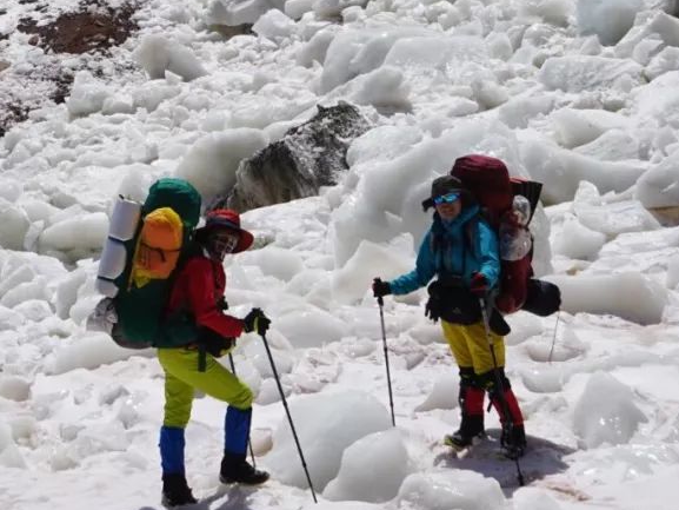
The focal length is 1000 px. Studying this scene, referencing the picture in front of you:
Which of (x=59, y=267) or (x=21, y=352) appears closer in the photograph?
(x=21, y=352)

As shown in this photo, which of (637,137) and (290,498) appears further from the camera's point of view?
(637,137)

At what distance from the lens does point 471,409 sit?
457 cm

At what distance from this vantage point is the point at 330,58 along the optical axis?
35.3 ft

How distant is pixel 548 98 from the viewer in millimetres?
9046

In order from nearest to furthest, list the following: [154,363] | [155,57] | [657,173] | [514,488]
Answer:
[514,488] < [154,363] < [657,173] < [155,57]

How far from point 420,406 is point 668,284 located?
2052mm

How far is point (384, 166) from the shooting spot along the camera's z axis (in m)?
7.33

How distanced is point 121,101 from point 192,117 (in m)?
1.05

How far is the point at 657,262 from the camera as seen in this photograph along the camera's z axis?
21.4ft

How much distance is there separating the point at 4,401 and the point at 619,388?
11.2 ft

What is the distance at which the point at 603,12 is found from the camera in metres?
10.3

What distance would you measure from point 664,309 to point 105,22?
973 cm

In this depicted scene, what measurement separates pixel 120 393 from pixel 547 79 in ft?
18.3

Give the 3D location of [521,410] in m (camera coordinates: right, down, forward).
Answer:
(0.88, 0.76, 4.91)

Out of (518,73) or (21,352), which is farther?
(518,73)

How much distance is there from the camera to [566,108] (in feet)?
28.4

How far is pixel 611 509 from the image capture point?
12.4ft

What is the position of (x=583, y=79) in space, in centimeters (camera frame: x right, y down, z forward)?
(220, -158, 931)

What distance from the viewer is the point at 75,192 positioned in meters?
9.27

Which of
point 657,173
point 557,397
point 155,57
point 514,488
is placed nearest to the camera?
point 514,488

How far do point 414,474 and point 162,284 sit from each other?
4.26 feet

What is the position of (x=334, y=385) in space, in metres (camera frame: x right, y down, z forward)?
(-0.03, 0.72, 5.46)
